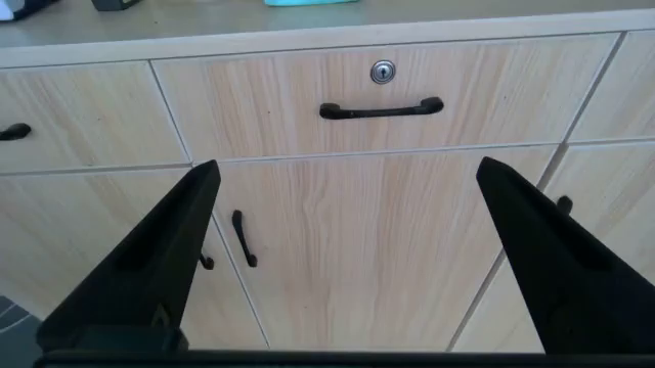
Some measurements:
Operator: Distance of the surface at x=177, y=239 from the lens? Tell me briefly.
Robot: Approximately 9 cm.
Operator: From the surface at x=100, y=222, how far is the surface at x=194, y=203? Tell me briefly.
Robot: Estimated: 35 cm.
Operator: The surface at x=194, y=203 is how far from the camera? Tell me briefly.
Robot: The camera is 10 cm from the surface at x=194, y=203.
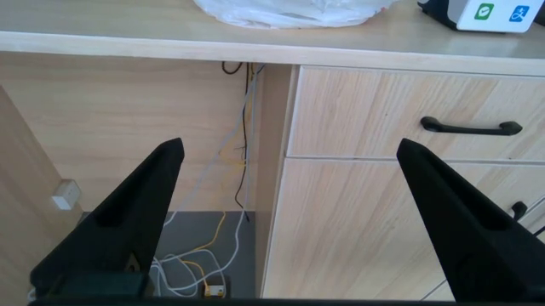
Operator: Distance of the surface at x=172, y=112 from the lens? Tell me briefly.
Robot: Approximately 90 cm.
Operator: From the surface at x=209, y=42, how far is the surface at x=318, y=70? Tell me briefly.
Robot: Estimated: 12 cm.
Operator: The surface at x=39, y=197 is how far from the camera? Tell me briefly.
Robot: The camera is 97 cm from the surface at x=39, y=197.
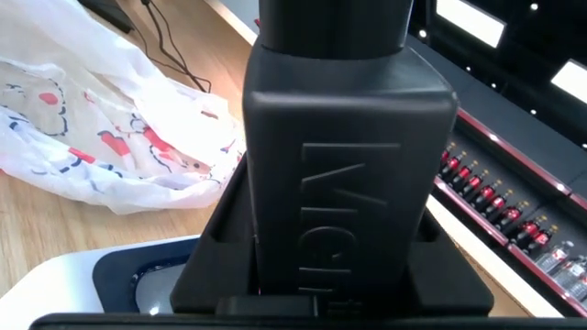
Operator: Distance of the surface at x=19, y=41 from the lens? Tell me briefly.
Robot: Approximately 23 cm.
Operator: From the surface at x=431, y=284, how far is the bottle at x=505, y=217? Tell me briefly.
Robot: Estimated: 196 cm.
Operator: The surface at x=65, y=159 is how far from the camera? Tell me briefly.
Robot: The camera is 16 cm from the surface at x=65, y=159.
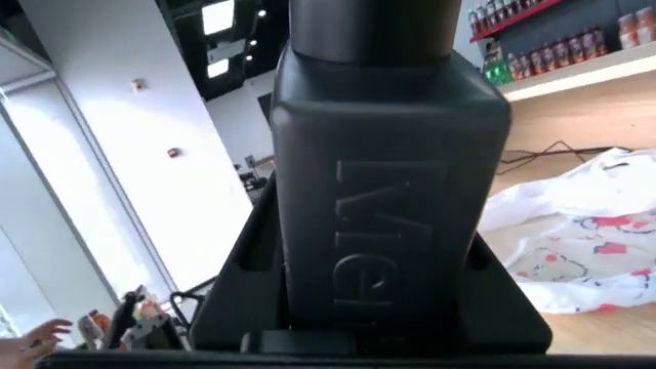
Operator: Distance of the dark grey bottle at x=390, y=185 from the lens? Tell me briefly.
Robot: Approximately 5 cm.
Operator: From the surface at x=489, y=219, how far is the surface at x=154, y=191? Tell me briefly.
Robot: Estimated: 331 cm.
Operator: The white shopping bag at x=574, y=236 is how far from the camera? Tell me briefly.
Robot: The camera is 40 cm from the white shopping bag at x=574, y=236.
